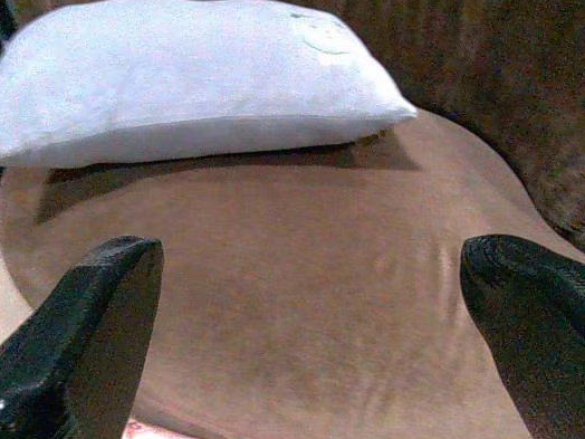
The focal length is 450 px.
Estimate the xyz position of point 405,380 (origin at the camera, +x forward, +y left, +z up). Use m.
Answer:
(0.366, -0.089, -0.127)

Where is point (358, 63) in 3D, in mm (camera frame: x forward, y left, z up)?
(464, -67, 159)

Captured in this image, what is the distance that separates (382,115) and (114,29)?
0.285 meters

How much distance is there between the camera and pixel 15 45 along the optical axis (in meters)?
0.460

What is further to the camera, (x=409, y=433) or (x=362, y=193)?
(x=362, y=193)

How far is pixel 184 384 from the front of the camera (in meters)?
0.372

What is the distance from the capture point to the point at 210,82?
435mm

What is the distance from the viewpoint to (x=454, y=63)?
0.604m

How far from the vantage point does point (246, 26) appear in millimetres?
470

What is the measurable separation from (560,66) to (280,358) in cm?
40.4

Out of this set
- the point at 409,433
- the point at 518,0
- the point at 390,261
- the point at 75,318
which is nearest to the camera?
the point at 75,318

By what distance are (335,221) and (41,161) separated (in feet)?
0.946

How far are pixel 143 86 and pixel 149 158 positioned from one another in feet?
0.263

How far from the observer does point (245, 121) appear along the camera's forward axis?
0.449m

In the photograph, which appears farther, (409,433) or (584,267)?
(409,433)

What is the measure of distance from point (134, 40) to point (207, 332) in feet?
0.961

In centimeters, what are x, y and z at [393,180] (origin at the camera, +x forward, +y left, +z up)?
(50.7, -11.1, 4.3)

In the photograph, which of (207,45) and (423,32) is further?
(423,32)

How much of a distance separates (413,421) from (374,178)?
0.250 metres

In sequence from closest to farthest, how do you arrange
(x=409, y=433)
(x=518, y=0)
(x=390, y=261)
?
1. (x=409, y=433)
2. (x=390, y=261)
3. (x=518, y=0)

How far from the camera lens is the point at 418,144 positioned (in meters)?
0.573

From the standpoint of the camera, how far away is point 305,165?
50.9cm

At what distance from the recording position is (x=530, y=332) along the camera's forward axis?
3.14 inches
